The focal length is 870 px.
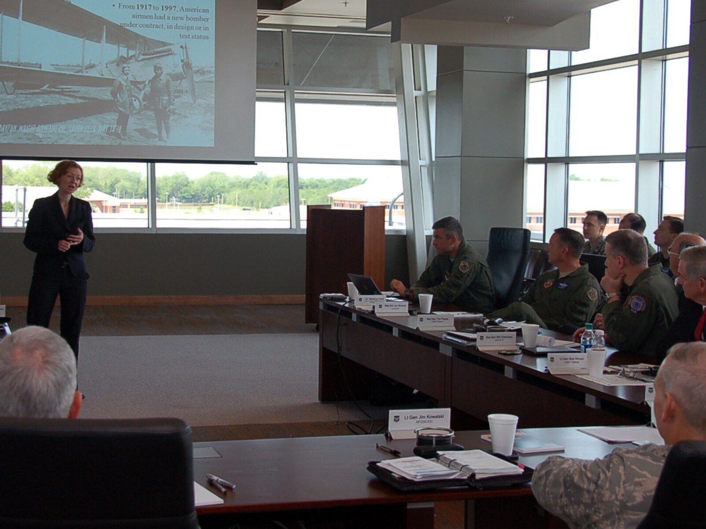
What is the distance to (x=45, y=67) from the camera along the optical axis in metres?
9.27

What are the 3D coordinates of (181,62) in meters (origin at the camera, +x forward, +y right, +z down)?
(9.49, -1.85, -2.19)

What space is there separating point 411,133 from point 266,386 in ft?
19.5

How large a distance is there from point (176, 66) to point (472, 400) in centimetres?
645

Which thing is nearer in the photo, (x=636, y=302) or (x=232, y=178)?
(x=636, y=302)

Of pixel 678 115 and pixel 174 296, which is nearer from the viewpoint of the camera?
pixel 678 115

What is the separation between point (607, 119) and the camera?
9.22 meters

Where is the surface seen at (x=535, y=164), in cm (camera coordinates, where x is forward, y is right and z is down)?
(1055, 222, -121)

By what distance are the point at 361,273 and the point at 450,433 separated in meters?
6.82

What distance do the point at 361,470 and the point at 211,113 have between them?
780cm

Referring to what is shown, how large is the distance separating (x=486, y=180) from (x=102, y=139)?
175 inches

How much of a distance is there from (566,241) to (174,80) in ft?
18.5

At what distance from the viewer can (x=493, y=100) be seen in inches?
410

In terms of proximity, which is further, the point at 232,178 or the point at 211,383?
the point at 232,178

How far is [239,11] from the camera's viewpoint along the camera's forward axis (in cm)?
955

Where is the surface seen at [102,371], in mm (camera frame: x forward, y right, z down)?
(7047, -2004, 857)

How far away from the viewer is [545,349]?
402 centimetres

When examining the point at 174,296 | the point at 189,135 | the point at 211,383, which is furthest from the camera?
the point at 174,296

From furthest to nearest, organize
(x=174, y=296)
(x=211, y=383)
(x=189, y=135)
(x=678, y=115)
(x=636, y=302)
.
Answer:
(x=174, y=296) > (x=189, y=135) > (x=678, y=115) > (x=211, y=383) > (x=636, y=302)

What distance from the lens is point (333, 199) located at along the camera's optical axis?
12.1 metres

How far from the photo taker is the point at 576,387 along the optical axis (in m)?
3.32

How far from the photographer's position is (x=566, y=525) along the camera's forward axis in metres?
2.40

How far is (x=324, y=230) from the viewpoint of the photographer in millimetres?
9211
